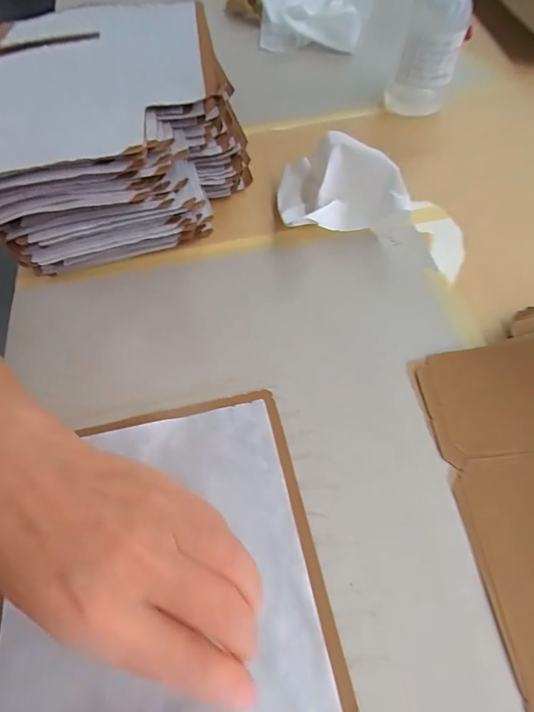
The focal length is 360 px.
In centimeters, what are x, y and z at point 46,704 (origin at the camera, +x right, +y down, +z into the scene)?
(-11.4, 18.0, 18.6)

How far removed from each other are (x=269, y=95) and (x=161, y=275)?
0.461m

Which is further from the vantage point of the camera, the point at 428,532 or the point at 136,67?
the point at 136,67

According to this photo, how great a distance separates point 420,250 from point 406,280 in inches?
1.41

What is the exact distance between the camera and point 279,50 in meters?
0.474

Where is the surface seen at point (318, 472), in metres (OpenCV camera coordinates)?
(0.035, 0.079, 0.244)

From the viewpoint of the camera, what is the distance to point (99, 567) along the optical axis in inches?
5.57

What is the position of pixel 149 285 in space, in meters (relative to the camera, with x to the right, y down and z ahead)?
(-0.106, -0.064, 0.324)

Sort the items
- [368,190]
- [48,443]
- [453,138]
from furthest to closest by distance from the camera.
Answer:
[453,138] > [368,190] > [48,443]

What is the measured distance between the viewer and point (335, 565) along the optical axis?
0.219 metres

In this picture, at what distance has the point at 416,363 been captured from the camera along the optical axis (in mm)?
274

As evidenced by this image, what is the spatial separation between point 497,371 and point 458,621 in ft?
0.529

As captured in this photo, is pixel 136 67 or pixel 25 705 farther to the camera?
pixel 136 67

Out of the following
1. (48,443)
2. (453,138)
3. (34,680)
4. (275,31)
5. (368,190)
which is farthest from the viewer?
(275,31)

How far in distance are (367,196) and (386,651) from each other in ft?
1.059

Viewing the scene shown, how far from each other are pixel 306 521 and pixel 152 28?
43.4cm

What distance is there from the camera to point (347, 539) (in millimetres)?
225

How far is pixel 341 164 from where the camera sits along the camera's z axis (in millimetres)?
309

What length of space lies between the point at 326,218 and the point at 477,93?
0.236 metres

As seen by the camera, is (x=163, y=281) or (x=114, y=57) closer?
(x=163, y=281)

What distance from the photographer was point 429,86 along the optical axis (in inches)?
14.61

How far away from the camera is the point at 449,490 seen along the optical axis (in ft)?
0.768

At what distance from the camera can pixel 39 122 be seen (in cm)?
53.4
